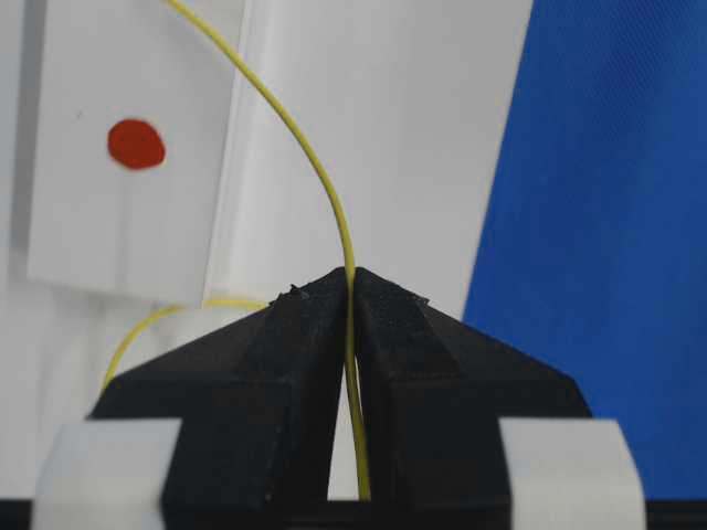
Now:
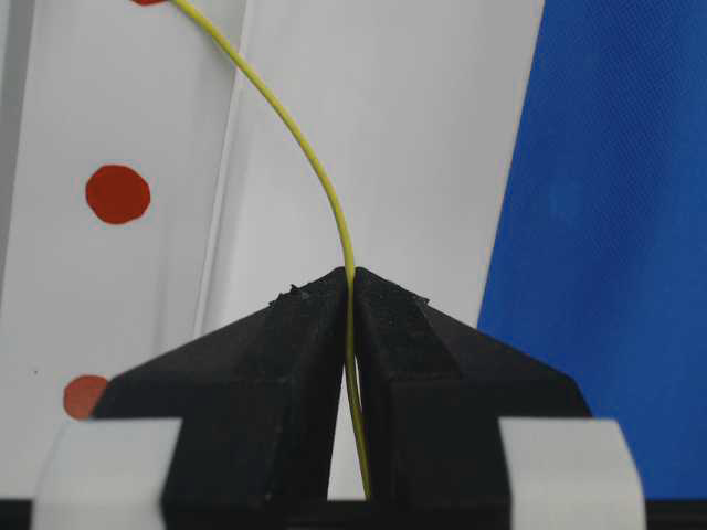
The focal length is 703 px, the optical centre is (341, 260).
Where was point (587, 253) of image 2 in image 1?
[617, 22]
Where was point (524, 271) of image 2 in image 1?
[555, 40]
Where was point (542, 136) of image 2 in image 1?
out of view
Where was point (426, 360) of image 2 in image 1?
on the gripper
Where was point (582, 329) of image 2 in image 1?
[611, 102]
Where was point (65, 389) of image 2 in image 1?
[110, 132]
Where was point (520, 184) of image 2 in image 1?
out of view
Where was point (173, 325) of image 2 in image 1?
[215, 66]
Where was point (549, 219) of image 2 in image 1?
out of view
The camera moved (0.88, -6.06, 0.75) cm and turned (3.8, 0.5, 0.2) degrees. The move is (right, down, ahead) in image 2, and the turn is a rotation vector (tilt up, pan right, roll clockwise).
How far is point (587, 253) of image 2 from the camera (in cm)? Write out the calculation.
Same point in image 1: (617, 22)
Lens distortion: small
Without the rotation = (617, 22) rotated by (-3.8, -0.5, -0.2) degrees = (604, 73)
Shift in y = 73 − 253 = -180 px
Pixels from centre = 73 − 260 = -187 px
Depth = (focal length × move down − pixels from centre × move ahead) ÷ shift = (703 × (-6.06) − (-187) × 0.75) ÷ (-180) = (-4260.18 − (-140.25)) ÷ (-180) = -4119.93 ÷ (-180) = 22.9 cm
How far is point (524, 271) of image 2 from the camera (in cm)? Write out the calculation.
Same point in image 1: (555, 40)
Lens distortion: small
Without the rotation = (555, 40) rotated by (-3.8, -0.5, -0.2) degrees = (544, 90)
Shift in y = 90 − 271 = -181 px
Pixels from centre = 90 − 260 = -170 px
Depth = (focal length × move down − pixels from centre × move ahead) ÷ shift = (703 × (-6.06) − (-170) × 0.75) ÷ (-181) = (-4260.18 − (-127.5)) ÷ (-181) = -4132.68 ÷ (-181) = 22.8 cm
